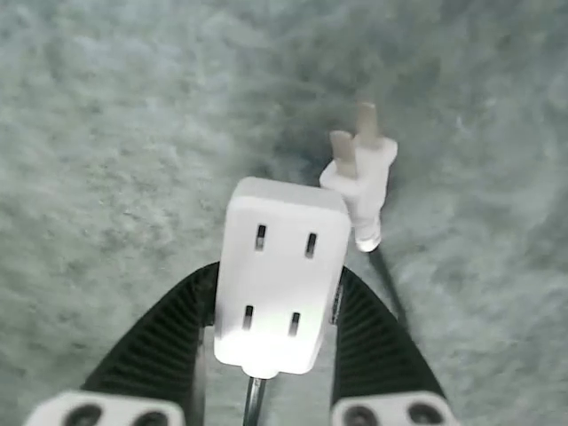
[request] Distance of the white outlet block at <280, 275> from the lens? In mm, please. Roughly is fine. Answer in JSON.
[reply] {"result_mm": 108}
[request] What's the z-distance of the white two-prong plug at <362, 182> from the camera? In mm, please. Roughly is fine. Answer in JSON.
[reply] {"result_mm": 119}
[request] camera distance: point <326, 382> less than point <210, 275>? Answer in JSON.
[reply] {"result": false}
